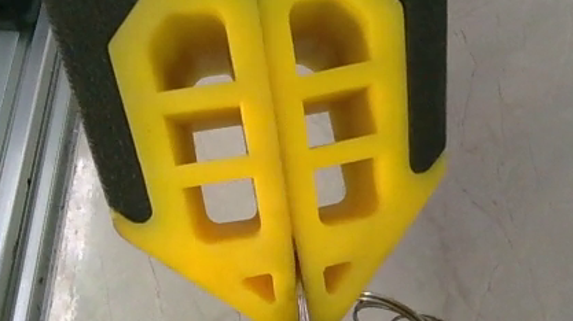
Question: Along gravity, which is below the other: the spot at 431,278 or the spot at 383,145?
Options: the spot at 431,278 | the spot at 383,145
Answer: the spot at 431,278

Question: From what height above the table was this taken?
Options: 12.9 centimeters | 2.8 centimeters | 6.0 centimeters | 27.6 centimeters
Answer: 27.6 centimeters

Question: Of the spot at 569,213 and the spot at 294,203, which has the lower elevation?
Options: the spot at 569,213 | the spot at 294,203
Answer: the spot at 569,213

